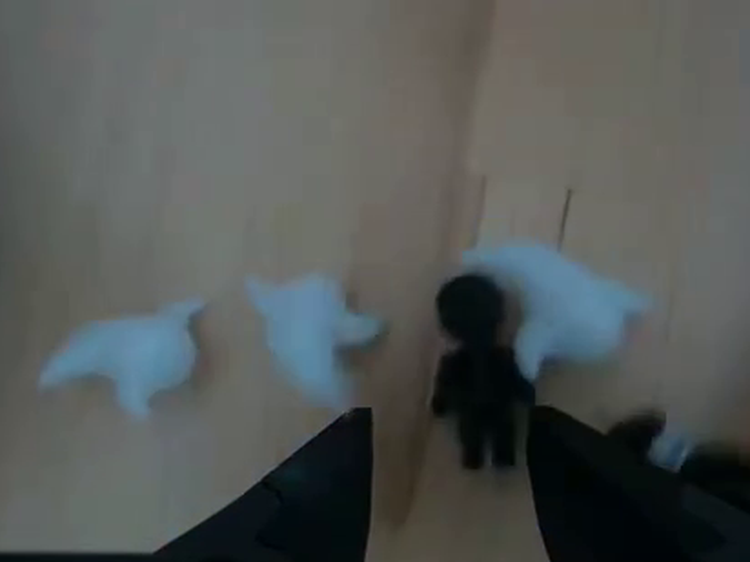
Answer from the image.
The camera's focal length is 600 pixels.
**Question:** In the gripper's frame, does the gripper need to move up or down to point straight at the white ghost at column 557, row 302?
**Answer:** Up.

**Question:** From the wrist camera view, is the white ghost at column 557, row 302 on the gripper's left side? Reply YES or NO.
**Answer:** NO.

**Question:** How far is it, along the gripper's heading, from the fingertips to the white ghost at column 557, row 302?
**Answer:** Roughly 0.7 centimeters.

